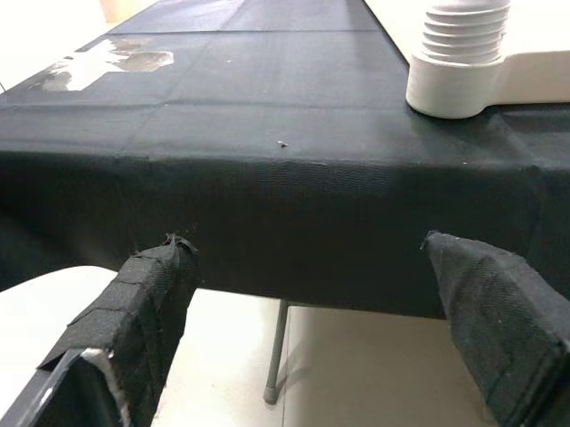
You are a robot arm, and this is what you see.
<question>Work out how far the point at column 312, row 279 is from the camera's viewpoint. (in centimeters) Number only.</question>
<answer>25.4</answer>
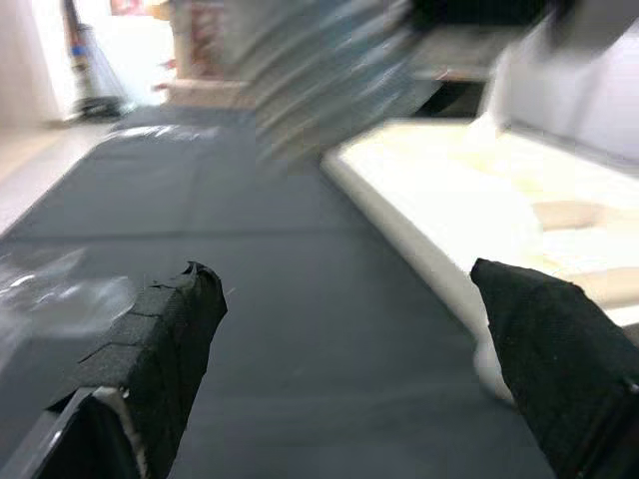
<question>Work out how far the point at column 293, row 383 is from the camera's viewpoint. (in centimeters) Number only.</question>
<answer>23.1</answer>
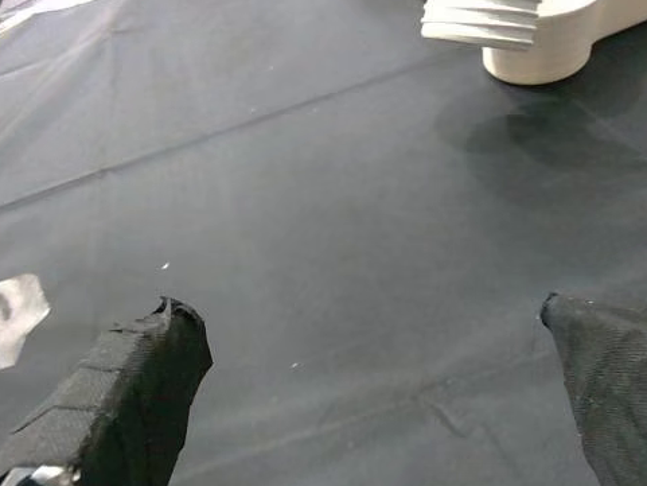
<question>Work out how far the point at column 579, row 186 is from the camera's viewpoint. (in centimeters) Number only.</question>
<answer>21.3</answer>
